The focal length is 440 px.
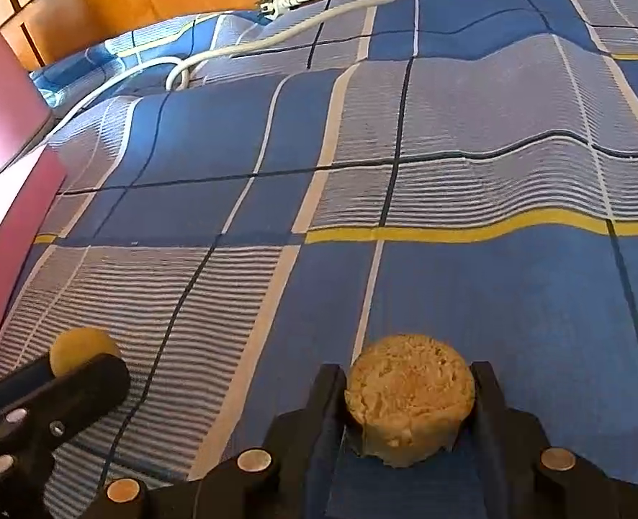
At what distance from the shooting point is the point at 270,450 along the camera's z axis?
84 mm

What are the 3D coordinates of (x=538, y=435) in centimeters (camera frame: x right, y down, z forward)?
(4.6, 3.8, 8.1)

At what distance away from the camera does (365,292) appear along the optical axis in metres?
0.157

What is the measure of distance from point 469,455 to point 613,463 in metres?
0.040

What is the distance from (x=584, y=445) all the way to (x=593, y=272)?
0.062m

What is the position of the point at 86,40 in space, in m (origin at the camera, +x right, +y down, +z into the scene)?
(-0.332, -0.288, 0.491)

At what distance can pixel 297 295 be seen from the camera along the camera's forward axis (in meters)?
0.167

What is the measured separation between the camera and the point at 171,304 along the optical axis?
0.185 metres

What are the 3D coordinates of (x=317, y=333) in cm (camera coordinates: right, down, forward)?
(-0.1, 2.5, 15.2)

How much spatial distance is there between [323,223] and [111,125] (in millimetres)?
239

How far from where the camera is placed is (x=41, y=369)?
143 mm

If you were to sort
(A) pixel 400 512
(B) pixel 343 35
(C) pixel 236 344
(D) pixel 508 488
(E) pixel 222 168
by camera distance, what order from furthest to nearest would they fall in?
(B) pixel 343 35 → (E) pixel 222 168 → (C) pixel 236 344 → (A) pixel 400 512 → (D) pixel 508 488

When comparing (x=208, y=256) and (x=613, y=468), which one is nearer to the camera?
(x=613, y=468)

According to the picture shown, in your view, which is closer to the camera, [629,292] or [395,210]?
[629,292]

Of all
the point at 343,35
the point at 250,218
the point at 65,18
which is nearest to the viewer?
the point at 250,218

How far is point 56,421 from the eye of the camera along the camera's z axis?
10.9cm

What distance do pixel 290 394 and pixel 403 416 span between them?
5.0 centimetres

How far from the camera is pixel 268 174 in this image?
23.0cm

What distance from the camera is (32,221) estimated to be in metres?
0.266

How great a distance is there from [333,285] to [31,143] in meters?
0.425

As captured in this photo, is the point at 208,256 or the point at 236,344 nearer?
the point at 236,344

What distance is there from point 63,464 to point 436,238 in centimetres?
17.5

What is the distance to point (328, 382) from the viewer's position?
111 millimetres
